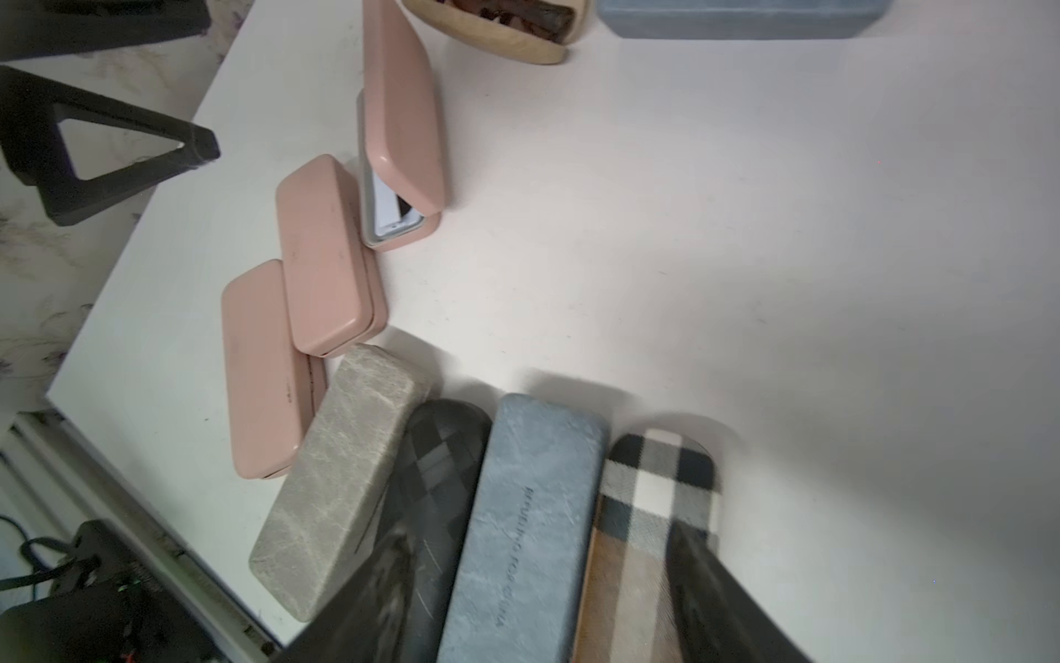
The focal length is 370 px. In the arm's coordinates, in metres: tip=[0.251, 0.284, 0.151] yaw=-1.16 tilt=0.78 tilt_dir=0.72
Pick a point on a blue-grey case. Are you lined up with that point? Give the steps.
Blue-grey case: at (534, 487)
Where the gripper would land if lowered straight down: (591, 489)
Offset right in the picture: about -0.032 m
Offset up in the picture: about 0.000 m
Picture right, in the arm's axes = (cos(yaw), sin(yaw)) = (cos(-1.16), sin(-1.16)) = (0.399, -0.917)
Picture up, in the arm's axes = (-sin(yaw), cos(yaw)) = (0.917, 0.399)
Move = offset right * picture right + offset up * picture up = -0.032 * (0.399, -0.917) + 0.000 * (0.917, 0.399) = (-0.013, 0.029) m
Goal = tip + move = (0.251, 0.284) + (-0.013, 0.029) = (0.238, 0.313) m
Length of the move = sqrt((-0.013)^2 + 0.029^2) = 0.032 m
Lined up (within 0.02 m)? 0.032 >= 0.02, so no
